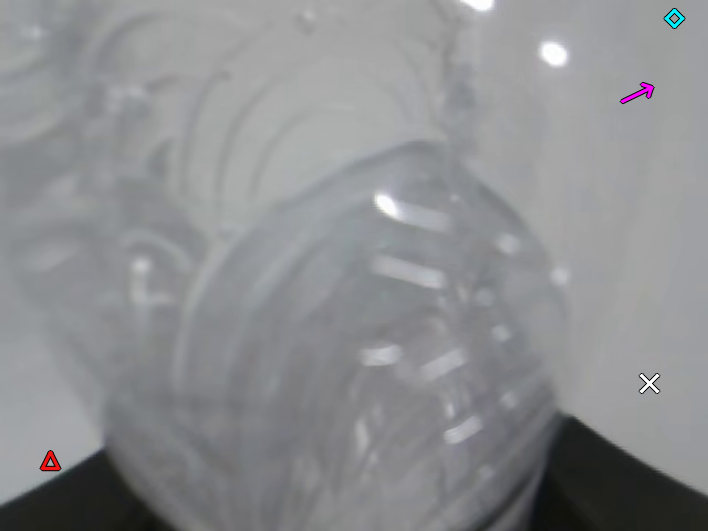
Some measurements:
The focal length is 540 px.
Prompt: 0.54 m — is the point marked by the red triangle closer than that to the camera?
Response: yes

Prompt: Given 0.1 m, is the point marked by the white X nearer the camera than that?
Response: no

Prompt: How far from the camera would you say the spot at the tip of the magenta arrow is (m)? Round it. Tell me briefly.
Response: It's about 0.33 m away.

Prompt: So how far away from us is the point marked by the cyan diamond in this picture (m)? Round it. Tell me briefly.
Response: Roughly 0.34 m from the viewpoint.

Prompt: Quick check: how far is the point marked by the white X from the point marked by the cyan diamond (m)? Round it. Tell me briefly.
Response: About 0.23 m apart.

